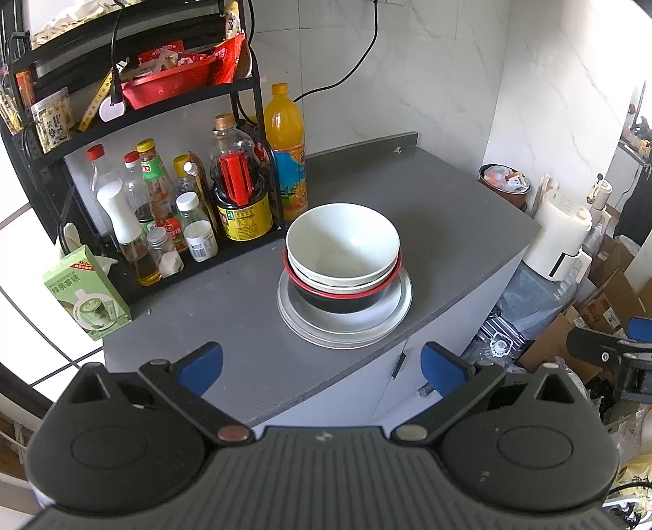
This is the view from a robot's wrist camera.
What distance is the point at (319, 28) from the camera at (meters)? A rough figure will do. 0.54 meters
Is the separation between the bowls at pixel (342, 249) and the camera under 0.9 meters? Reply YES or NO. YES
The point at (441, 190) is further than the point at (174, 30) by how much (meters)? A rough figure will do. 0.36 meters
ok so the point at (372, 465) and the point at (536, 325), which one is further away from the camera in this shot The point at (536, 325)
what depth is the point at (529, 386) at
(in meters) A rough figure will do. 0.07 meters
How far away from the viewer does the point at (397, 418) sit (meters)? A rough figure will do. 1.09 meters
